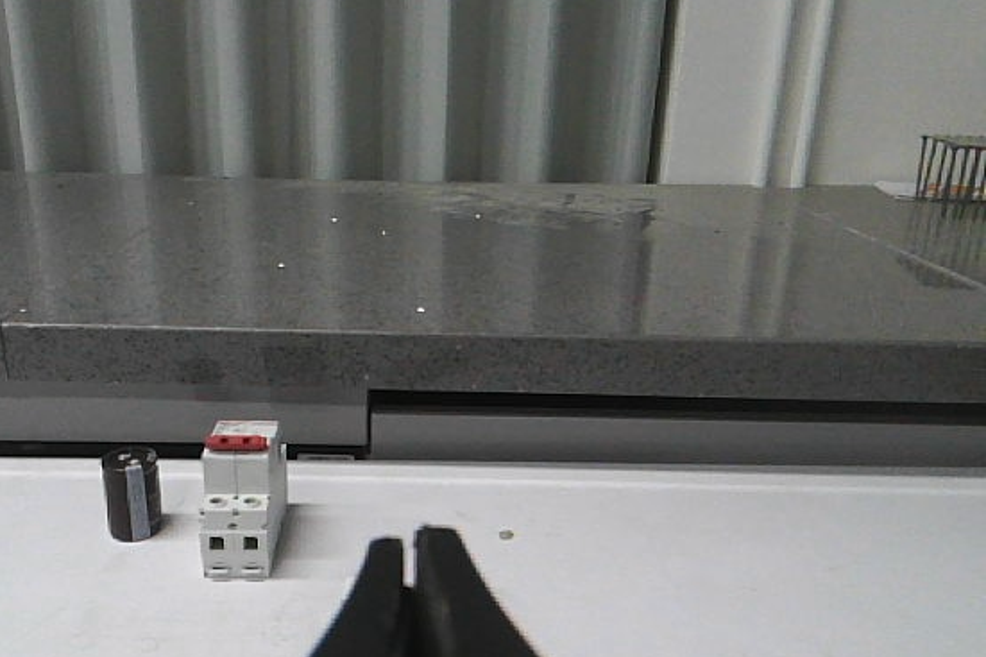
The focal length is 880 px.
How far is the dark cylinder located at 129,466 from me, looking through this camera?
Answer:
I'd say 47.6 centimeters.
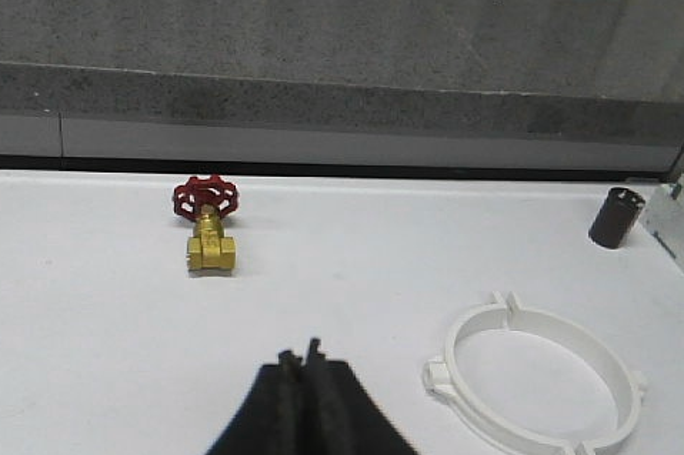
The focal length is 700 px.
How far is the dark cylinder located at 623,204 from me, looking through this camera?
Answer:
I'd say 58.8 centimeters.
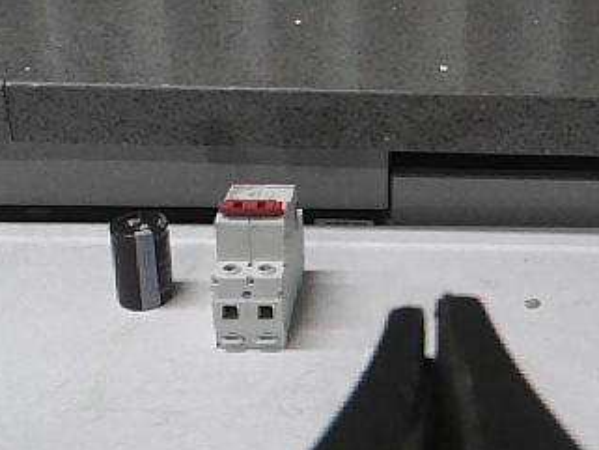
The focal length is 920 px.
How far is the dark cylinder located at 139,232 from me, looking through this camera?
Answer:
I'd say 47.5 centimeters.
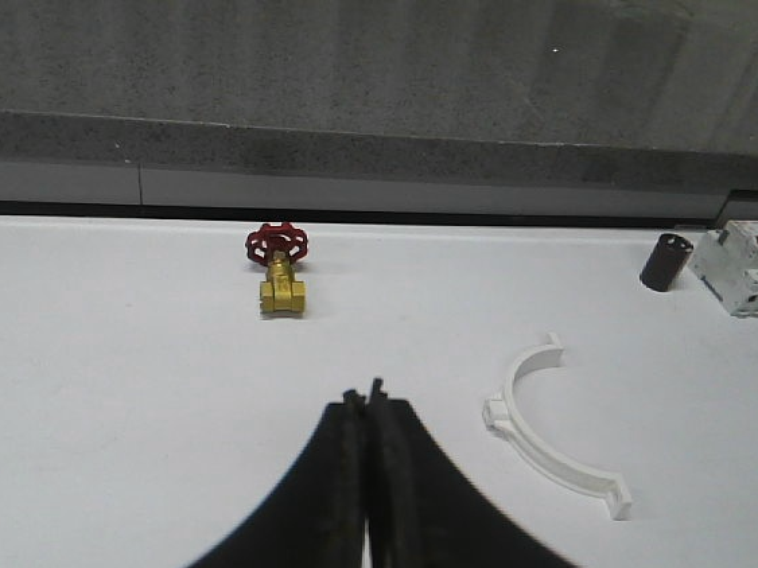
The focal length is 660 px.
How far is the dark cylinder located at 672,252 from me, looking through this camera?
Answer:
I'd say 58.5 centimeters.
